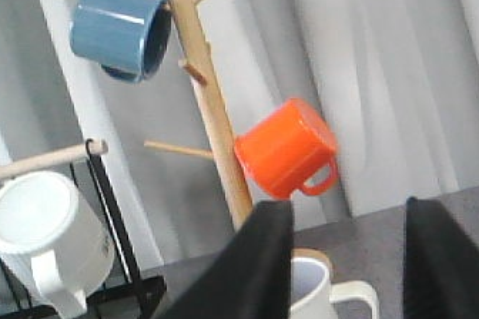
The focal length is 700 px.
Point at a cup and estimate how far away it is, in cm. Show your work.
Pixel: (40, 225)
Opposite edges: (9, 184), (90, 292)
Size in the image = sqrt((90 - 9)**2 + (292 - 184)**2) = 135 px
True size ~ 11.5 cm
Depth = focal length * true size / size in the image = 700 * 11.5 / 135 = 59.6 cm
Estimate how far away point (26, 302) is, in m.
0.740
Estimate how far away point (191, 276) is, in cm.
74.9
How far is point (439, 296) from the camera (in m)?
0.089
